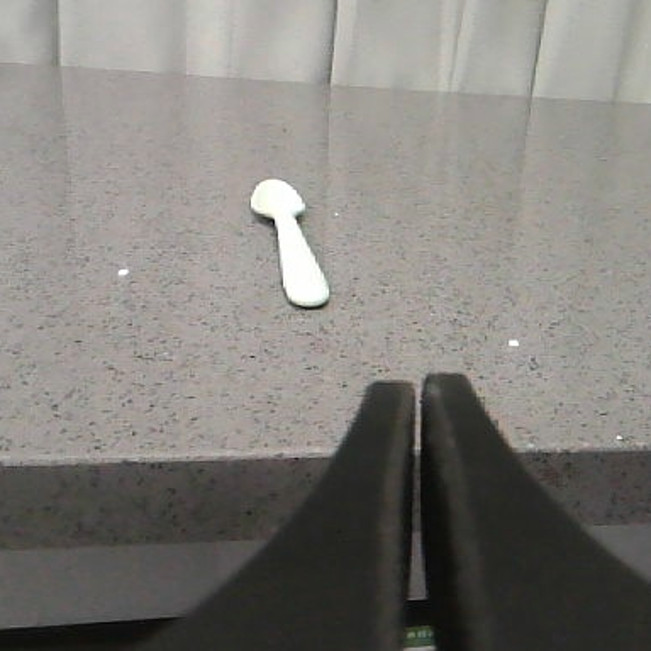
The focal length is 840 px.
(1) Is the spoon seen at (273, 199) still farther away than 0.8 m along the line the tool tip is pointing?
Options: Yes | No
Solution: No
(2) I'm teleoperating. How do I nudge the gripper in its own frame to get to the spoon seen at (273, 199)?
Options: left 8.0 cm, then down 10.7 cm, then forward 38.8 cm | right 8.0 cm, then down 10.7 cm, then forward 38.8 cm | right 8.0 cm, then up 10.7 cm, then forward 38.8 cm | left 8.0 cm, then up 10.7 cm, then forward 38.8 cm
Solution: left 8.0 cm, then down 10.7 cm, then forward 38.8 cm
